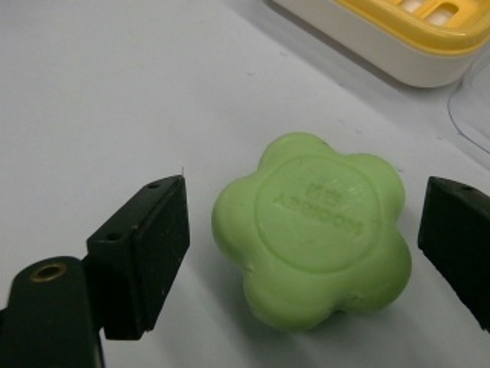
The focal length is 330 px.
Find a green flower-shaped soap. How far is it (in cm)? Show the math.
Position in the image: (305, 215)
Edge pixels: (225, 252), (402, 201)
Span in the image = sqrt((402 - 225)**2 + (252 - 201)**2) = 184 px
Actual span ~ 5.8 cm
Distance from the camera = focal length * actual span / span in the image = 330 * 5.8 / 184 = 10.4 cm
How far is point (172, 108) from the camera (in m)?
0.162
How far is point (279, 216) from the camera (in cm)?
9.9
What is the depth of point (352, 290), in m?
0.093
